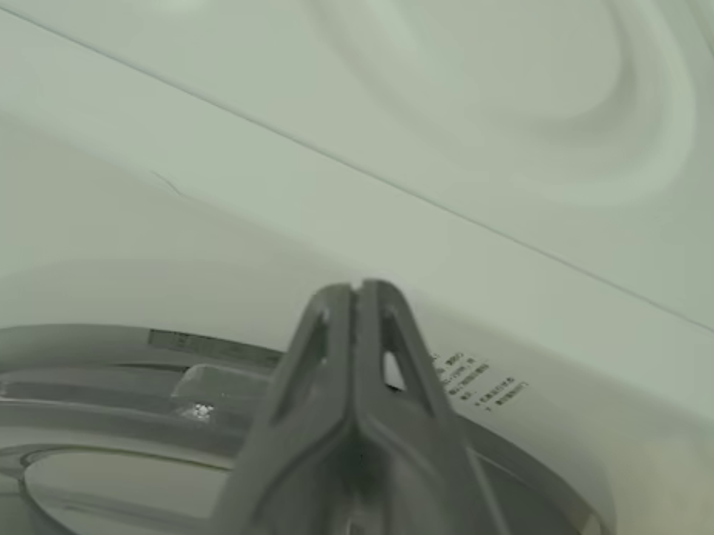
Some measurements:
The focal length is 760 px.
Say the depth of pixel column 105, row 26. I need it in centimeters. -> 26.9 cm
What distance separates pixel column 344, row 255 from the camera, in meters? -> 0.275 m
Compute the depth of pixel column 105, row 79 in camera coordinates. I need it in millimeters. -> 261 mm
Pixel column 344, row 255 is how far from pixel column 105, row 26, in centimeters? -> 12.0 cm
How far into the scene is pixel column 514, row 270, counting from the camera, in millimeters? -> 312 mm
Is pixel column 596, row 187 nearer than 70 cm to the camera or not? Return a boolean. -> true
